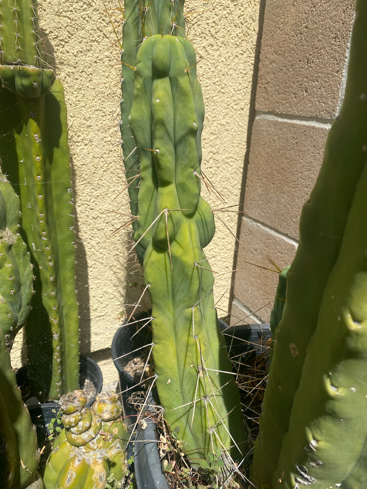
**How long do you think the yellow-green cactus segment at (x=185, y=258) is, in inches? Leave out the unit.**
17.8

**How far from the camera would you say the cinder block at (x=282, y=171) is, in inches? Leave out the unit.**
30.3

